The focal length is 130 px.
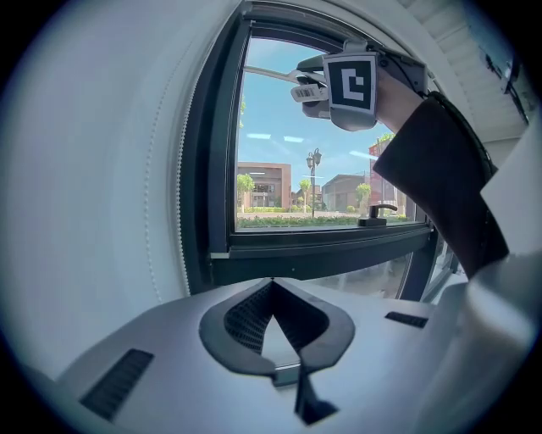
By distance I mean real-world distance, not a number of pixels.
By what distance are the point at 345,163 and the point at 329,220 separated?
0.20m

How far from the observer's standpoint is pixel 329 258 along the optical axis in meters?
0.26

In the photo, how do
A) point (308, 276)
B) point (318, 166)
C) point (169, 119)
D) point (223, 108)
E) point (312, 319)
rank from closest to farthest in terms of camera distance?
1. point (312, 319)
2. point (169, 119)
3. point (223, 108)
4. point (308, 276)
5. point (318, 166)

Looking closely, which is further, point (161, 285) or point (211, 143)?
point (211, 143)

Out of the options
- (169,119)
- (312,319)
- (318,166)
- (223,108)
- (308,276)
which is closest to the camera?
(312,319)

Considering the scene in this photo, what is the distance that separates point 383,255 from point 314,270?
23.8cm

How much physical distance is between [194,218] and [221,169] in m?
0.09

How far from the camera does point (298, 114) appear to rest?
1.102 ft

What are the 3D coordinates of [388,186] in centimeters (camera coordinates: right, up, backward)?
(47.6, 12.4, -40.2)

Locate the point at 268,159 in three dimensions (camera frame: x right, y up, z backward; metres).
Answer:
(-0.005, 0.155, -0.329)

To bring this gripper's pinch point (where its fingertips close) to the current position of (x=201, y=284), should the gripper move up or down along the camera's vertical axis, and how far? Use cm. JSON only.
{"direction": "down", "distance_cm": 5.9}

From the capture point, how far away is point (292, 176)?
34.7 cm

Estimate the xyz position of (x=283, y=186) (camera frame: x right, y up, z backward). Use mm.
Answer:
(35, 82, -342)

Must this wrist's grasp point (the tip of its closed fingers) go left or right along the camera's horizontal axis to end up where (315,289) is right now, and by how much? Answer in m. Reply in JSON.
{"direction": "right", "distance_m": 0.023}

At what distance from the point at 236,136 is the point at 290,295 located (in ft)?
0.92

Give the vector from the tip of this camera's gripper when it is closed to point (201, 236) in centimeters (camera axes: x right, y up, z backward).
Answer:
(-12.0, 2.2, -8.0)

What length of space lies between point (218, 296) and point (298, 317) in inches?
2.16

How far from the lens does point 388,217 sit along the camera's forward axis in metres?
0.37

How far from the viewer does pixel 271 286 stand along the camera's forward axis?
95 mm

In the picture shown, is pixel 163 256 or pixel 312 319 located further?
pixel 163 256

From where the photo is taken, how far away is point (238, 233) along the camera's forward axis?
249 mm

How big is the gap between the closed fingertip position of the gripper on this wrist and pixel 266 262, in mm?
138

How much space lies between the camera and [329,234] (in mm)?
272

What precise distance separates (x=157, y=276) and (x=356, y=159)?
0.58 meters

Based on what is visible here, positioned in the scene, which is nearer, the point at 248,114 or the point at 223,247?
the point at 223,247

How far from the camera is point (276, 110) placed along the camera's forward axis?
32.5cm

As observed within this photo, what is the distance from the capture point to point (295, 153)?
346 mm
